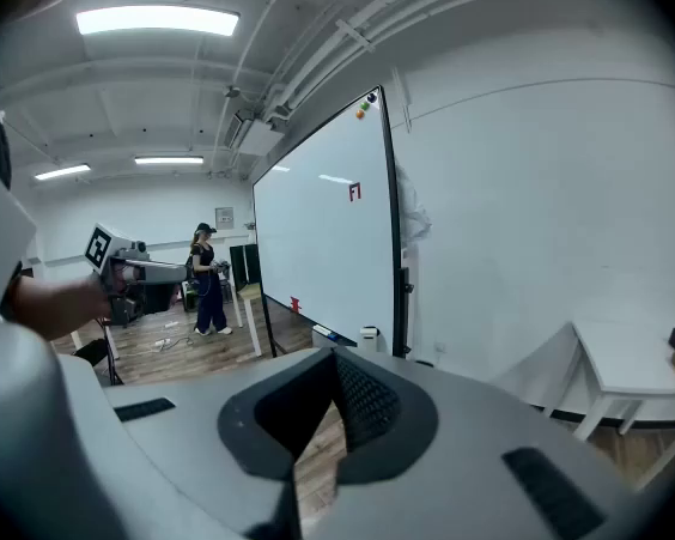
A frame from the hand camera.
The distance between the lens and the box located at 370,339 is 56.3 cm.
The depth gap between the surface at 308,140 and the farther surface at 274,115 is 113.1 cm.
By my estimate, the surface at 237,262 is 182.0 cm from the camera.
